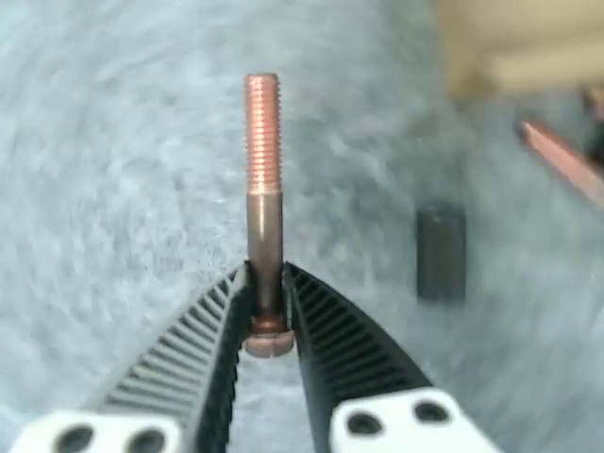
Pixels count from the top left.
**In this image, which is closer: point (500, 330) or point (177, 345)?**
Point (177, 345)

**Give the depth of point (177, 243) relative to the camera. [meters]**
Approximately 0.173 m

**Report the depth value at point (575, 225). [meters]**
Approximately 0.159 m

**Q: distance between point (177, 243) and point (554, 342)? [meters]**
Approximately 0.152 m

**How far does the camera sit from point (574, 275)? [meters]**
Approximately 0.161 m

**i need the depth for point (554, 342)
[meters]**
Approximately 0.163 m

